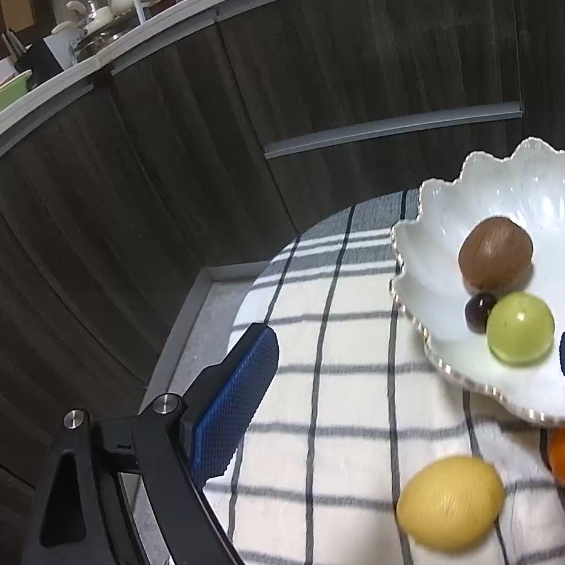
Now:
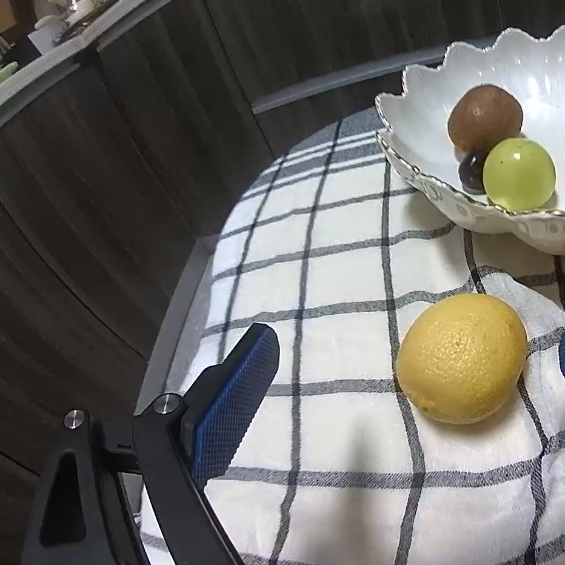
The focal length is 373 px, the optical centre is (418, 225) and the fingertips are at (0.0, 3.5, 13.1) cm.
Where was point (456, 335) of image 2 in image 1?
[446, 505]
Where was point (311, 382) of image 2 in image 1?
[322, 494]
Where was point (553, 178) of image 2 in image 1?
[552, 334]
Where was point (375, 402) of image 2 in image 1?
[376, 518]
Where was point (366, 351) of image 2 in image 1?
[370, 477]
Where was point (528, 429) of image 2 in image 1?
[497, 554]
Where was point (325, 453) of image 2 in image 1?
[334, 553]
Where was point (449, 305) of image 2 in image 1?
[444, 471]
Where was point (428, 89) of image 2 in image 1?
[443, 207]
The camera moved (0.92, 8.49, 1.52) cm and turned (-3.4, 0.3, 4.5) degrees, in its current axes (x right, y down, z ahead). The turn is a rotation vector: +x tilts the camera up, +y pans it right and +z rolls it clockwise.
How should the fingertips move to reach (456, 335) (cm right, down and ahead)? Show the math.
Match in image 1: (446, 505)
Lens distortion: too large to triangulate
Estimated depth: about 13.8 cm
Right of the camera: about 1.5 cm
Down from the camera: about 4.2 cm
Offset = (right, down, depth) - fingertips = (1.5, 4.2, 13.8) - (0.0, 3.5, 13.1) = (1.5, 0.7, 0.7) cm
Between the fingers? maybe
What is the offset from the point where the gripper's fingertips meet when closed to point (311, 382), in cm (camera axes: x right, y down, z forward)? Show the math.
Match in image 1: (322, 494)
Lens distortion: too large to triangulate
Estimated depth: about 19.1 cm
Right of the camera: about -6.0 cm
Down from the camera: about 8.9 cm
Offset = (right, down, depth) - fingertips = (-6.0, 8.9, 19.1) - (0.0, 3.5, 13.1) = (-6.0, 5.4, 6.0) cm
Between the fingers? no
